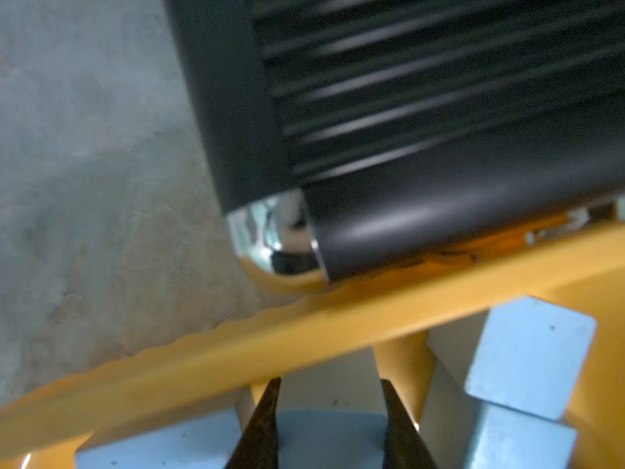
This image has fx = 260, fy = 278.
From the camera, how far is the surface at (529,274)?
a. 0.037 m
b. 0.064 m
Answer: a
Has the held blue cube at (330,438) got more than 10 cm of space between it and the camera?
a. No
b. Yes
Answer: a
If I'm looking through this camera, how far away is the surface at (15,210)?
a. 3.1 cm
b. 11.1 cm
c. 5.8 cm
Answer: b
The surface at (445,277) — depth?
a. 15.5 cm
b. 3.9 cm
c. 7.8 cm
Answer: b
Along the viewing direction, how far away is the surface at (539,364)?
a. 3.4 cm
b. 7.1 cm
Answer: b
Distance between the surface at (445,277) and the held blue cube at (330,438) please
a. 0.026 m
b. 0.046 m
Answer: b
